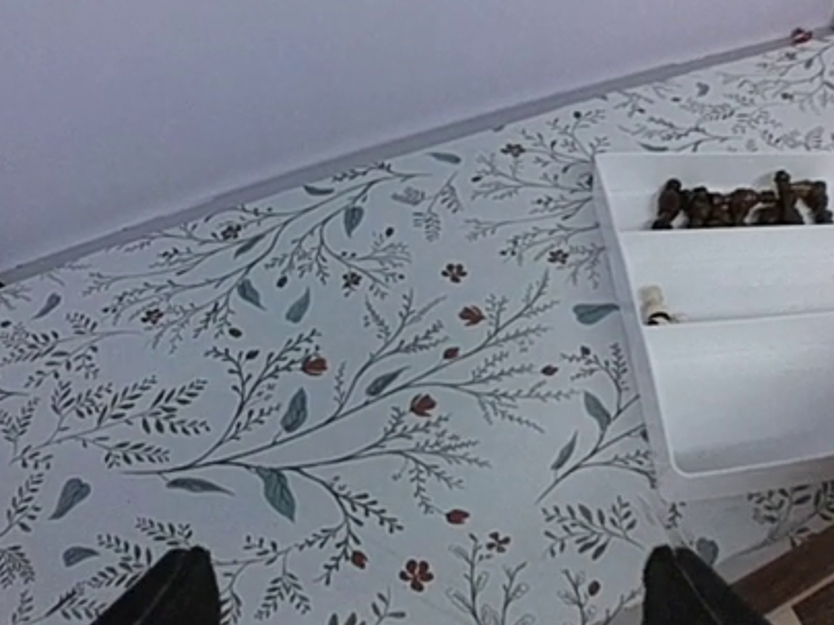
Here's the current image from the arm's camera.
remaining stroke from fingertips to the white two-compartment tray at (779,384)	26 cm
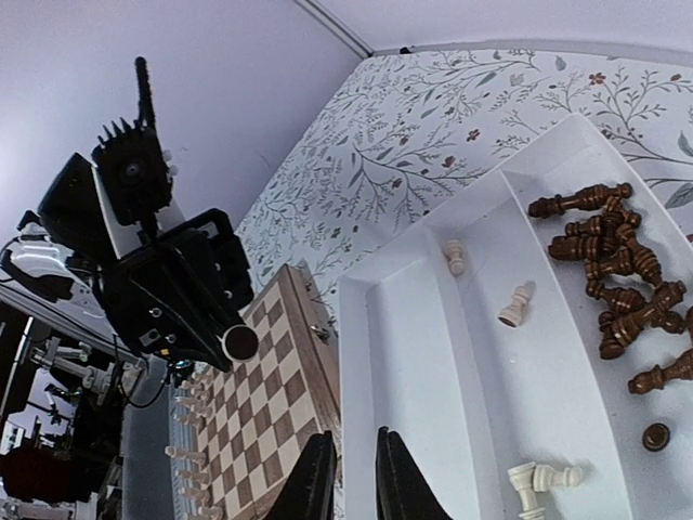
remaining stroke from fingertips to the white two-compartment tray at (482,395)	10 cm
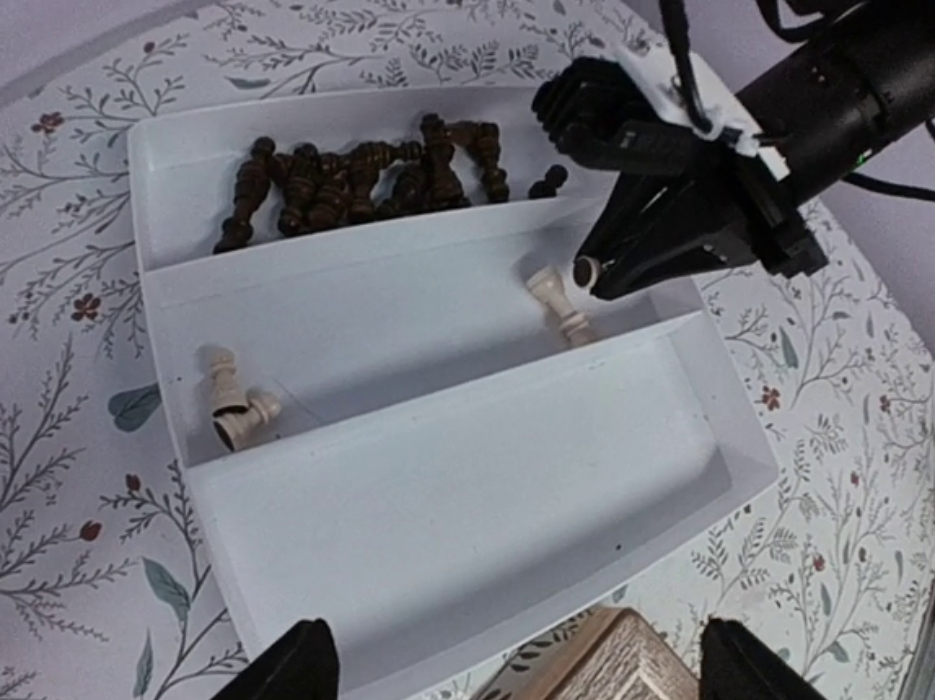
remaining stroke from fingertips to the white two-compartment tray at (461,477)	13 cm
